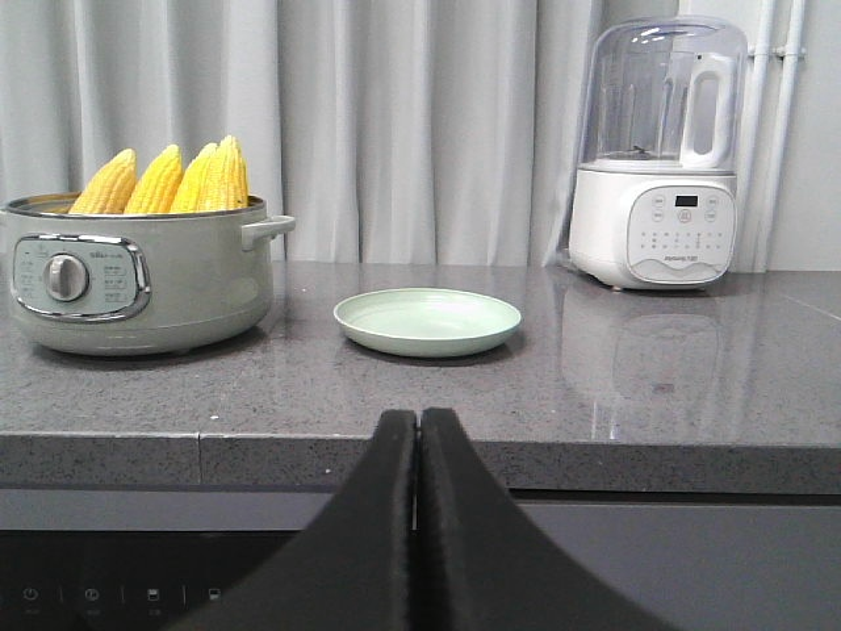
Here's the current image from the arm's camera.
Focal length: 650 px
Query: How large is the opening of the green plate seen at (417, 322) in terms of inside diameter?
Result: 18.8 cm
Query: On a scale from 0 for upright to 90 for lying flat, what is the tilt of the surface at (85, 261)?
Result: 15°
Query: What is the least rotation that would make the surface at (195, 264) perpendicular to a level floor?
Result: 5°
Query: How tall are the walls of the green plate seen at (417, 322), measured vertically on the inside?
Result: 2.2 cm
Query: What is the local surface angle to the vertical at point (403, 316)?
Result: 83°
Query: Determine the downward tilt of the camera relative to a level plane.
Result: 16°
